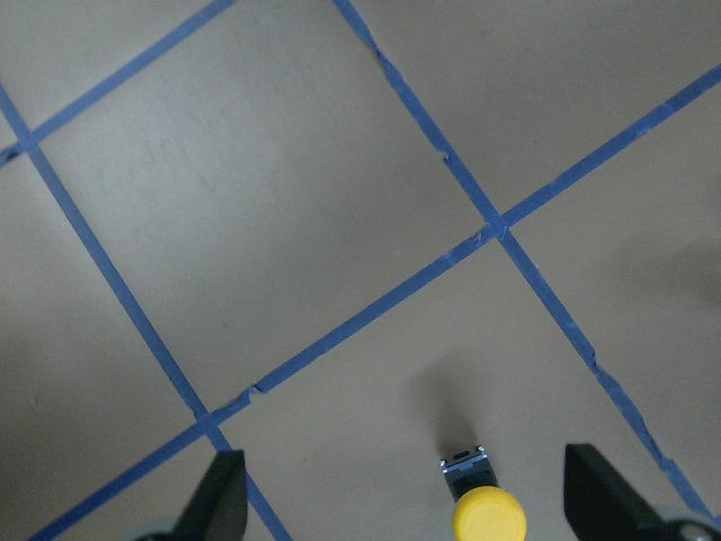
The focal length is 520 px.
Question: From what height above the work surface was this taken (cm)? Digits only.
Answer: 35.8

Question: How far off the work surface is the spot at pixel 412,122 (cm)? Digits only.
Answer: 0.0

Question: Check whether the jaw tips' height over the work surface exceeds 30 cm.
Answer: no

